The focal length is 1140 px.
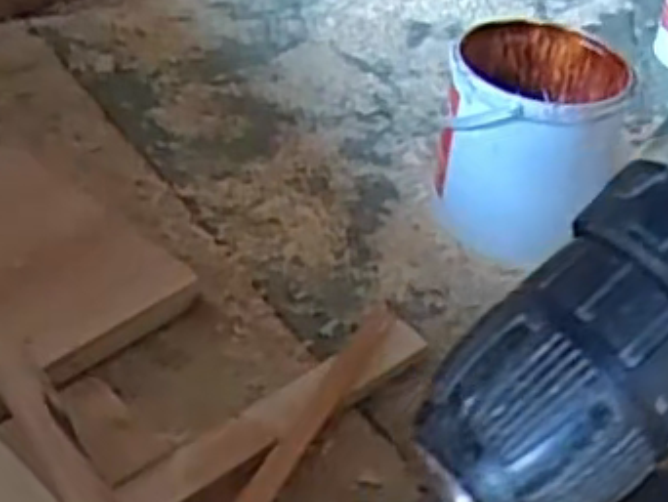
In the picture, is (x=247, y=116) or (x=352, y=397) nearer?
(x=352, y=397)

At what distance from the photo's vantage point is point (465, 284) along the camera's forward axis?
3.649 feet

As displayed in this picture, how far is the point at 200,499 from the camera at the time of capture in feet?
2.850

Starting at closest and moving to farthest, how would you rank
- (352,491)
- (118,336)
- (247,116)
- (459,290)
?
(352,491)
(118,336)
(459,290)
(247,116)

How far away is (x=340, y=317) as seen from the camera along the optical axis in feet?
3.473

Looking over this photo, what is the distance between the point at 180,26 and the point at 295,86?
19.8 centimetres

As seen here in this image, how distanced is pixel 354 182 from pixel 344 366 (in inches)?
12.50

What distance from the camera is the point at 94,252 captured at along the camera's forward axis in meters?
1.082

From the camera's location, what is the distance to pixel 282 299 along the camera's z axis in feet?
3.517

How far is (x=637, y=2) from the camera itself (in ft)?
5.400

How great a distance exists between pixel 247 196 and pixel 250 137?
0.120 m

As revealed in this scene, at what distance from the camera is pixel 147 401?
95.3 cm

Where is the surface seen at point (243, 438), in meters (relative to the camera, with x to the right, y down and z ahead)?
(-0.071, 0.146, 0.919)

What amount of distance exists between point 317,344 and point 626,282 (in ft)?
2.797

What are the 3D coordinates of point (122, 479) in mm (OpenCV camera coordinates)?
(-157, 168, 877)

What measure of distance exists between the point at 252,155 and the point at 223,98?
0.373 ft

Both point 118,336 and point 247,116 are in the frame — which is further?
point 247,116

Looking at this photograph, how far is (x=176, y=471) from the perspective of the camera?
887 mm

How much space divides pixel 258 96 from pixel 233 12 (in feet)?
0.780

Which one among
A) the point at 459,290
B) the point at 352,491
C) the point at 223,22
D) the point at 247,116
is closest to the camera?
the point at 352,491

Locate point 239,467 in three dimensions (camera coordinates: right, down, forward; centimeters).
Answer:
(-7.2, 16.5, 89.7)

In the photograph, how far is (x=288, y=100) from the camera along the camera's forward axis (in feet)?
4.532
